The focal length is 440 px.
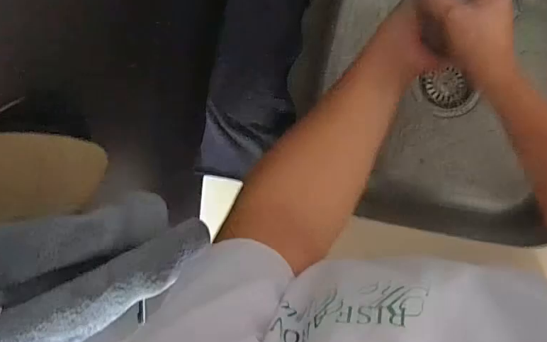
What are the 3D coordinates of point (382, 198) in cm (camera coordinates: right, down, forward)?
(16.0, 4.0, 62.6)

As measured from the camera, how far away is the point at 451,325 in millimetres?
187

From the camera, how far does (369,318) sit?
197 mm

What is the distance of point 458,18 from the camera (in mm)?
327

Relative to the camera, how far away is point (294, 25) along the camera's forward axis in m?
0.493

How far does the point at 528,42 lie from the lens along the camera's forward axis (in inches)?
23.10

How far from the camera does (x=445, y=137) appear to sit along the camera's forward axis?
61.1 cm

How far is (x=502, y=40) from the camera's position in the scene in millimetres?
320

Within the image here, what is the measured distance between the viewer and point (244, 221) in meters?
0.332

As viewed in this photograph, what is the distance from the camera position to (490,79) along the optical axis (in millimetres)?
323
